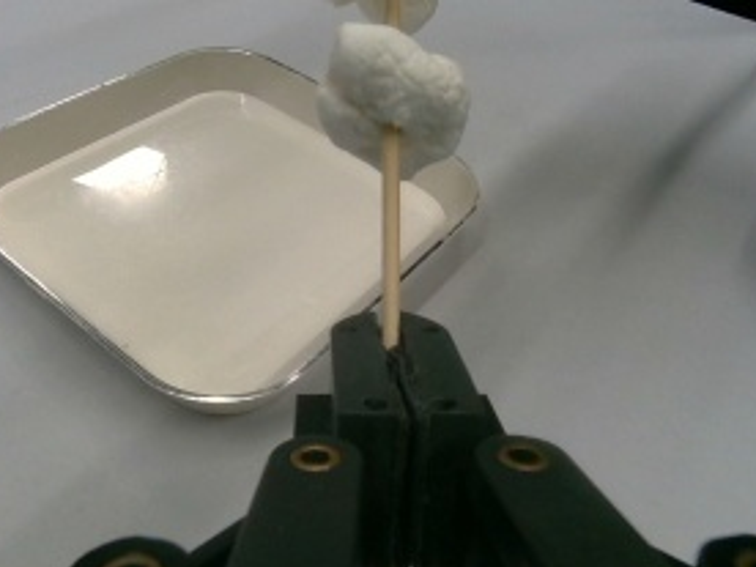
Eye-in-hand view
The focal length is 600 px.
Q1. How wide should I open the fingers to get around the white marshmallow at (393, 86)?
A1. About 2.9 cm

Q2. Based on this photo, what's the distance between the shallow white tray at (168, 198) and the thin wooden skewer at (390, 149)?
A2. About 12.5 cm

Q3. checking depth order, the white marshmallow at (393, 86) or the shallow white tray nearer the camera?
A3. The white marshmallow

Q4. what depth is the thin wooden skewer at
A4. About 12.4 cm

